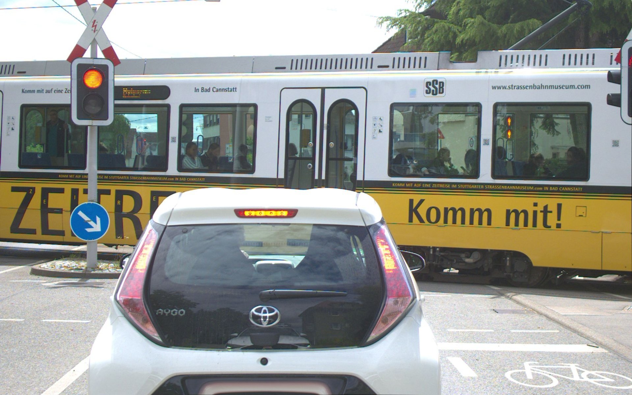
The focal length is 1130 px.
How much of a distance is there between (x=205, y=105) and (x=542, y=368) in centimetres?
1108

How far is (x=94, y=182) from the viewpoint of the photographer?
20.3 m

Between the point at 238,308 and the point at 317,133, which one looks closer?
the point at 238,308

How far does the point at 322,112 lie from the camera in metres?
21.1

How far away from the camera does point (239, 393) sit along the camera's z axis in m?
4.78

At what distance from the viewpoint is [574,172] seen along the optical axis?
55.6 ft

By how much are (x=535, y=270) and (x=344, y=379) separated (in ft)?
43.6

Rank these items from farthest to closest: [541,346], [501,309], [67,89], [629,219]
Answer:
1. [67,89]
2. [629,219]
3. [501,309]
4. [541,346]

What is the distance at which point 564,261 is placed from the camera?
55.9 feet

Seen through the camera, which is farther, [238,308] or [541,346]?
[541,346]

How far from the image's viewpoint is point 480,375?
8981mm

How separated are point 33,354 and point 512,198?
370 inches

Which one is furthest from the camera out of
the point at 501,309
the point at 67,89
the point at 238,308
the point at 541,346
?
the point at 67,89

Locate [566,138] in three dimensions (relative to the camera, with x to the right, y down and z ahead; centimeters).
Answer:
(382, -82, 1704)

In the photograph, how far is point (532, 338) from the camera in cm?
1142

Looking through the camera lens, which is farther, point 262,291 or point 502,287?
point 502,287

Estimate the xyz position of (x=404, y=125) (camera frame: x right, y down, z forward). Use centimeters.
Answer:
(164, -121, 2034)

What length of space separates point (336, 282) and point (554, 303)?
10275mm

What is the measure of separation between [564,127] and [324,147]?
217 inches

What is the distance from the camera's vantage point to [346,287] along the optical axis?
5.27 metres

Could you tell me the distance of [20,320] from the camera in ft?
39.4

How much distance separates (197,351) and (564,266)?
42.2ft

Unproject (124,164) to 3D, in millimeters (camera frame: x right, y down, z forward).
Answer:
(-3676, -568, 21909)
